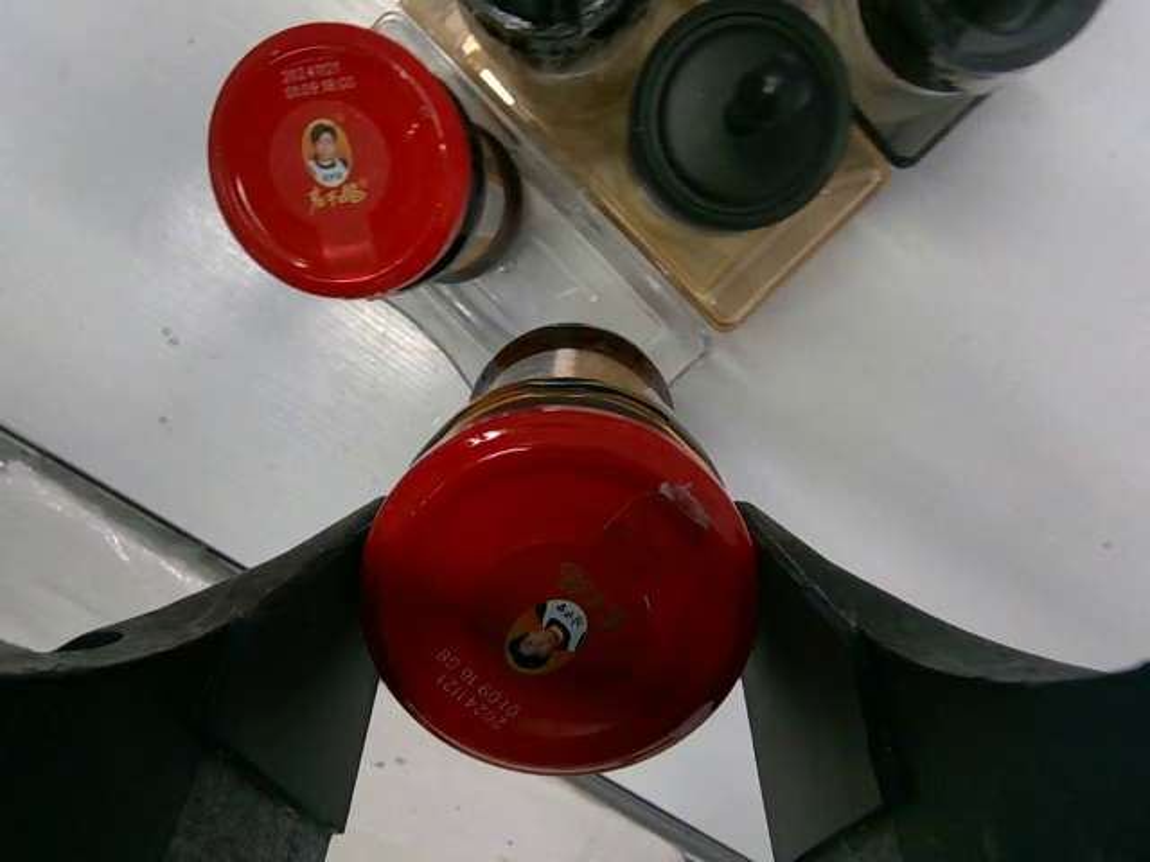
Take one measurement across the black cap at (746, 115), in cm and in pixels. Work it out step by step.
Real size ≈ 5.8 cm
Edges: (631, 115), (849, 115)
Size in the image = 849 − 631 = 218 px
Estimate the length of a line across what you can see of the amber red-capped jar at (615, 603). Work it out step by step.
Real size ≈ 6.3 cm
Edges: (422, 454), (729, 690)
Size in the image = √((729 − 422)² + (690 − 454)²) = 387 px
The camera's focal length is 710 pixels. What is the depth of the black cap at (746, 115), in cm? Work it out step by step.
Depth = focal length × real size ÷ size in the image = 710 × 5.8 ÷ 218 = 18.9 cm
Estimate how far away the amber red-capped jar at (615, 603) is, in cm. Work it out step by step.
Depth = focal length × real size ÷ size in the image = 710 × 6.3 ÷ 387 = 11.6 cm
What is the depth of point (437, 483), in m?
0.11
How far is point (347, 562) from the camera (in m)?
0.12
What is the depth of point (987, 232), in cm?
30.5
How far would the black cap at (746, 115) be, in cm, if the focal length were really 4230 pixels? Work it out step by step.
Depth = focal length × real size ÷ size in the image = 4230 × 5.8 ÷ 218 = 112.5 cm
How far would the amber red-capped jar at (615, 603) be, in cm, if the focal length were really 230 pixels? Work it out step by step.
Depth = focal length × real size ÷ size in the image = 230 × 6.3 ÷ 387 = 3.7 cm
